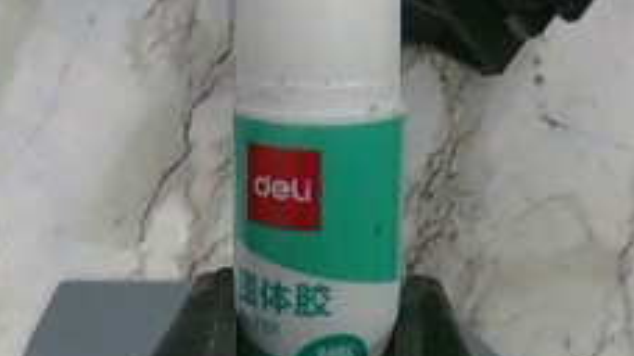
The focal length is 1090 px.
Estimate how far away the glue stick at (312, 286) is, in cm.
12.1
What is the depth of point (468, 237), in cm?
38.8
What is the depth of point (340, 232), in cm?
11.7
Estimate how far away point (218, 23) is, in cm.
38.5
